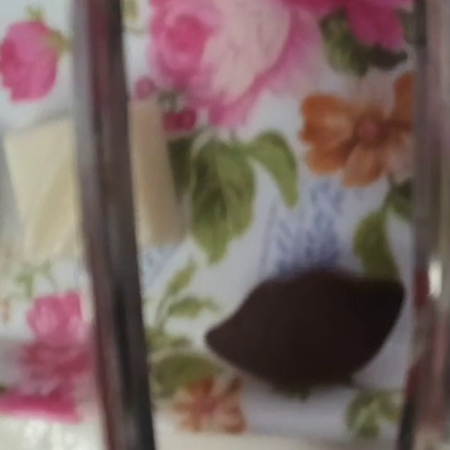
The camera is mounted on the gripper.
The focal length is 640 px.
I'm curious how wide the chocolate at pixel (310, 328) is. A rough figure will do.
I'd put it at 2 centimetres.

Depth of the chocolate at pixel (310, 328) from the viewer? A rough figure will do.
10 centimetres from the camera.

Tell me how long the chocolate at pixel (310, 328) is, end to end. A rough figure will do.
3 centimetres.

